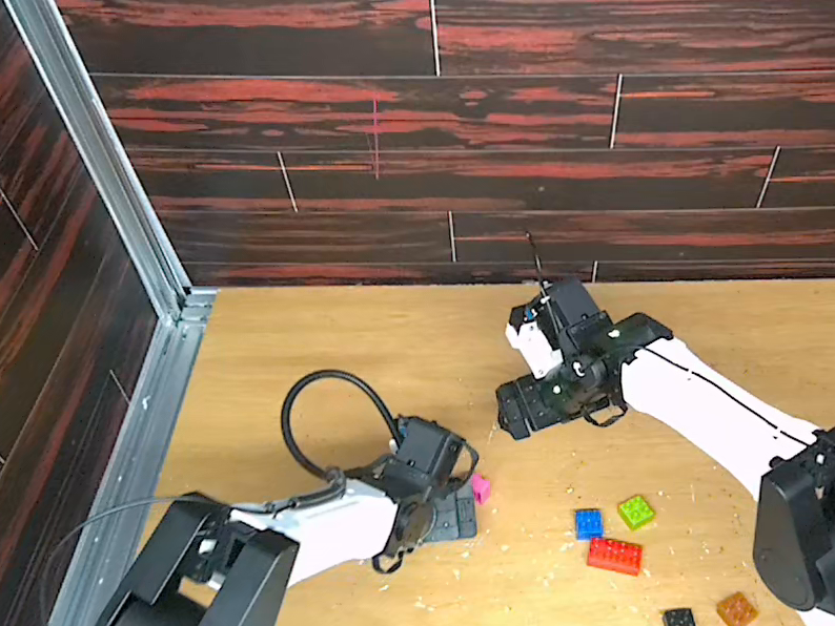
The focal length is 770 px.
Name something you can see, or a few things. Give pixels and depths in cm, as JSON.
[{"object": "lime green square lego brick", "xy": [634, 510], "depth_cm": 96.9}, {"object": "long red lego brick", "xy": [611, 555], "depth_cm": 93.3}, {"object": "orange square lego brick", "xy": [734, 610], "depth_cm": 89.0}]
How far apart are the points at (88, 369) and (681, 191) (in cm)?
84.9
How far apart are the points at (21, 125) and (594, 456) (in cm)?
80.1
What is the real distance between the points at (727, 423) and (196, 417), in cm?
80.4
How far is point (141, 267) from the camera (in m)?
1.17
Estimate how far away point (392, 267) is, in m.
1.23
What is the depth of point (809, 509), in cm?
57.0
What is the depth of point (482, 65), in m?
0.94
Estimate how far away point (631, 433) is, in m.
1.06
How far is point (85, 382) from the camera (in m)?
1.02
